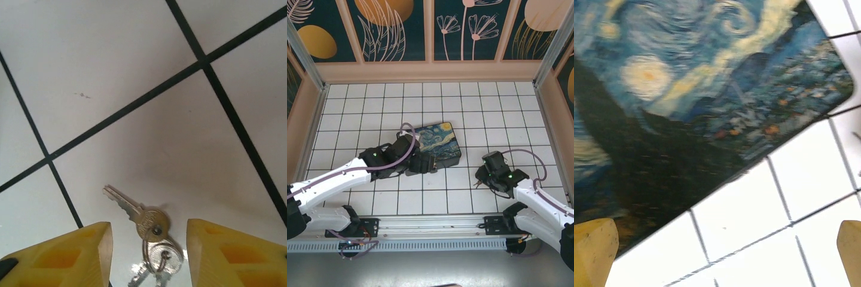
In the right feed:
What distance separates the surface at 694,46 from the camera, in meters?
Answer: 0.17 meters.
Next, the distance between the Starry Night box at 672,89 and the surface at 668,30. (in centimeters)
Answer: 4 centimeters.
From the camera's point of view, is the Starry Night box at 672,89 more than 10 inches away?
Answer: No.
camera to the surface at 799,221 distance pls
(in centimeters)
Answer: 26 centimeters.
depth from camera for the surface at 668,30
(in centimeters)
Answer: 17 centimeters.
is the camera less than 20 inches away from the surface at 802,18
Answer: Yes.
